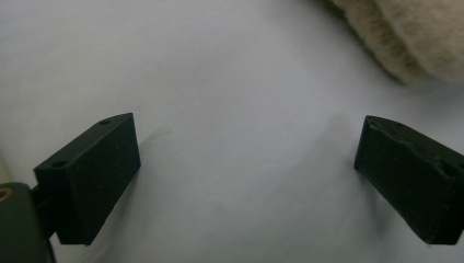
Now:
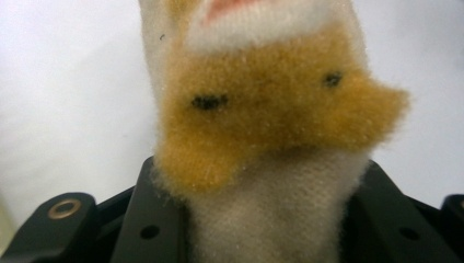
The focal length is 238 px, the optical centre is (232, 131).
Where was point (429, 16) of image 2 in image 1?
out of view
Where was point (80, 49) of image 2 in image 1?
out of view
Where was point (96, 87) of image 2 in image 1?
out of view
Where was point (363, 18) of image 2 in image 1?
out of view
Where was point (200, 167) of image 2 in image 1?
out of view
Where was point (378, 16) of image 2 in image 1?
out of view
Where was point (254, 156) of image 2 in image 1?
out of view
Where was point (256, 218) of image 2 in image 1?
out of view
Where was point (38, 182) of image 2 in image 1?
out of view
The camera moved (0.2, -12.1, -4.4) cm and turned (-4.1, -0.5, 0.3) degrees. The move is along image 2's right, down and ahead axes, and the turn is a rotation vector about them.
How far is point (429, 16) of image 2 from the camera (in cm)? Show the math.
In image 1: out of view, so can't triangulate
Depth by eye ≈ 22.9 cm
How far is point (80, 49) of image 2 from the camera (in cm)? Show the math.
In image 1: out of view, so can't triangulate
Depth by eye ≈ 21.5 cm
